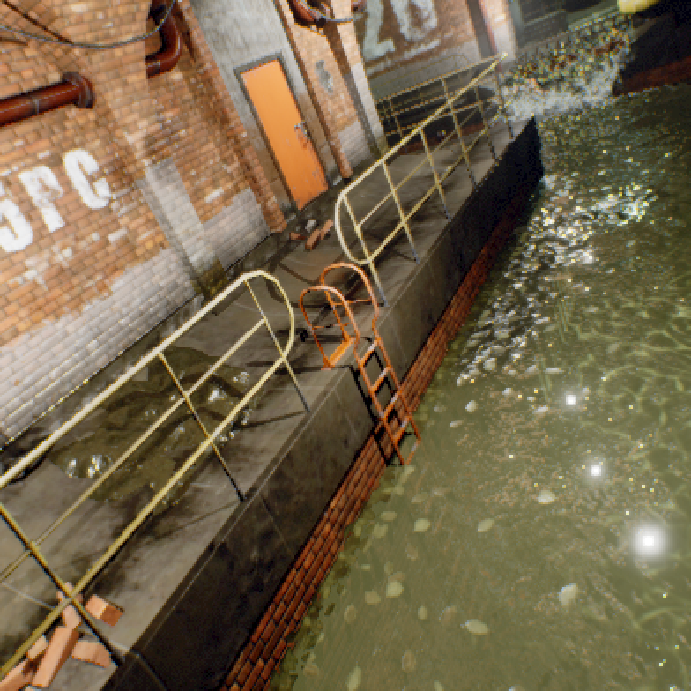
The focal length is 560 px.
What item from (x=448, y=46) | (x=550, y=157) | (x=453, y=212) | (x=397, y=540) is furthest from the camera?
(x=448, y=46)

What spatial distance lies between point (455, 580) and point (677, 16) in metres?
14.6

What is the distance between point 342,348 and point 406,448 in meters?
1.38

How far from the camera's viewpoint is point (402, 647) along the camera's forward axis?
5810 mm

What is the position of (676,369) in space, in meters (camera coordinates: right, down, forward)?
(6.21, 0.40, 11.31)

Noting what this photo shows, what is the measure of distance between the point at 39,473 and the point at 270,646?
2.42 meters

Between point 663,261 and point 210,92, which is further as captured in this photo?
point 663,261

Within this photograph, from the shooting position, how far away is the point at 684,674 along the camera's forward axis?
7032mm

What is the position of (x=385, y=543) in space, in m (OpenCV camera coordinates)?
(0.36, 1.91, 5.68)

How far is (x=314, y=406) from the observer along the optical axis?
4870mm

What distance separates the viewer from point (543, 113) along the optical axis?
15785 mm

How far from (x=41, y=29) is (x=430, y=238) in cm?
492

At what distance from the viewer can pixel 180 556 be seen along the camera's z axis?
12.6ft

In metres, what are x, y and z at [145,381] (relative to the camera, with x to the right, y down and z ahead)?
(-2.05, 0.36, 5.63)

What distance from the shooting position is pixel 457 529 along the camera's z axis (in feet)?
21.7

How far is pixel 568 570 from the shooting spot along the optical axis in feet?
26.9

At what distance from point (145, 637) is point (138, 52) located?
218 inches

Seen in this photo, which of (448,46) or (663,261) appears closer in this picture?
(663,261)

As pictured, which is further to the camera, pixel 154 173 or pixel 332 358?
pixel 154 173

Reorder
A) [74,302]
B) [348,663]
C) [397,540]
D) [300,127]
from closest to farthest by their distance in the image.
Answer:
[348,663], [74,302], [397,540], [300,127]

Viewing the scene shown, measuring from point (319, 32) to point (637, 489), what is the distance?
9015mm

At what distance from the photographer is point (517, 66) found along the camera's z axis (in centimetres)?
1714

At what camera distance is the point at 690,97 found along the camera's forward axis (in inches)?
555
